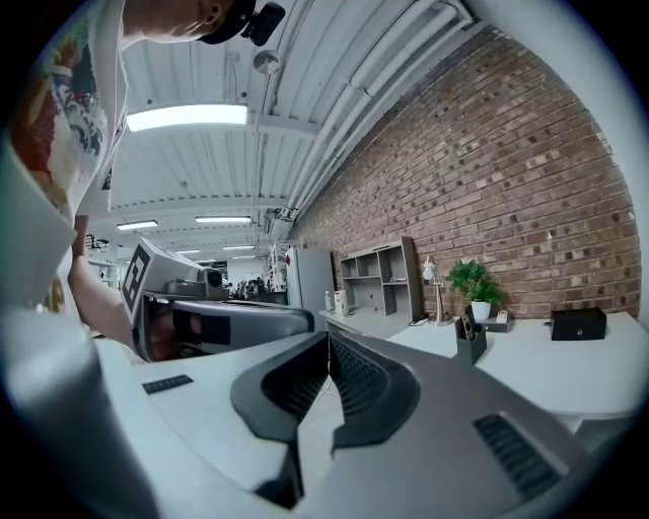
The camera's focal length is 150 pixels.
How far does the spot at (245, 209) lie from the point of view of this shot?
about 3.27 meters

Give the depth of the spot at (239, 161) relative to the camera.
about 1.89 meters

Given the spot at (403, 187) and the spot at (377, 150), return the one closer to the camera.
the spot at (403, 187)

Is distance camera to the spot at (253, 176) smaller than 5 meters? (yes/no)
yes

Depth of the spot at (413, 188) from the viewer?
about 1.03 meters

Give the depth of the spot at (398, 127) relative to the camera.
about 1.03 meters

